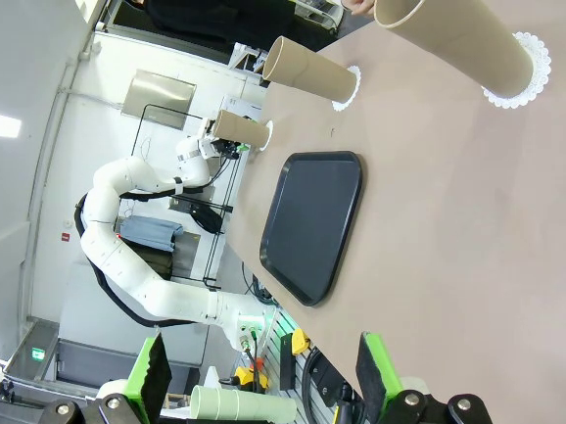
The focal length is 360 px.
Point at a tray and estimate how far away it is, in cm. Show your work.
Location: (318, 225)
Edges: (290, 292), (330, 151)
Size in the image = sqrt((330 - 290)**2 + (292 - 151)**2) = 147 px
Physical size ~ 26.5 cm
Depth = focal length * physical size / size in the image = 360 * 26.5 / 147 = 64.9 cm
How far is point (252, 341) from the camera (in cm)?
105.6
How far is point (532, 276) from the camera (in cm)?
23.8
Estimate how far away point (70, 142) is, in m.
3.891
